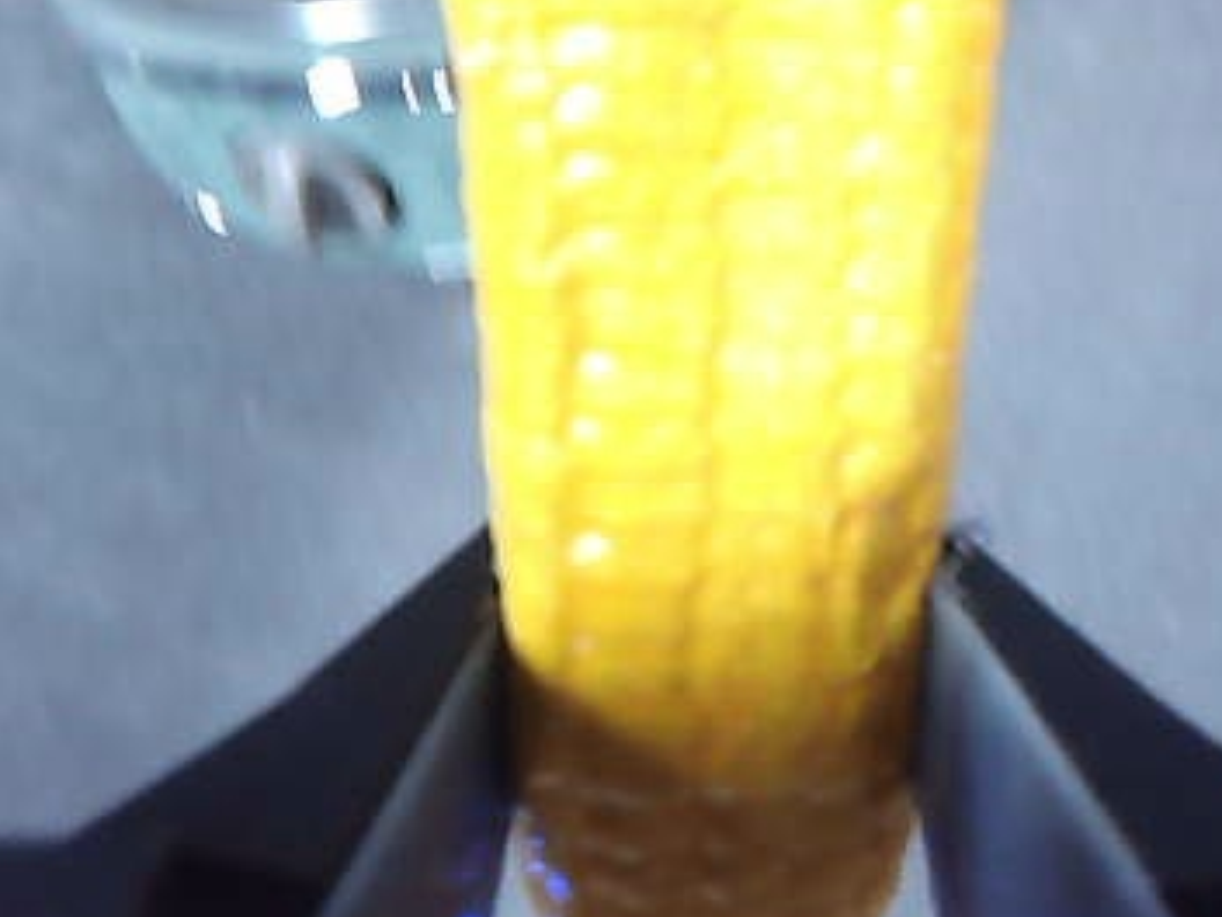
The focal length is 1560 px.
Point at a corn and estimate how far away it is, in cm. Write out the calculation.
Location: (720, 119)
Opposite edges: (473, 246), (973, 246)
Apparent size = 973 - 473 = 500 px
Actual size: about 3.1 cm
Depth = focal length * actual size / apparent size = 1560 * 3.1 / 500 = 9.7 cm
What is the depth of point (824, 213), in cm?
9.4
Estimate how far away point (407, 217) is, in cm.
39.2
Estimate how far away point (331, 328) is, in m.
0.458
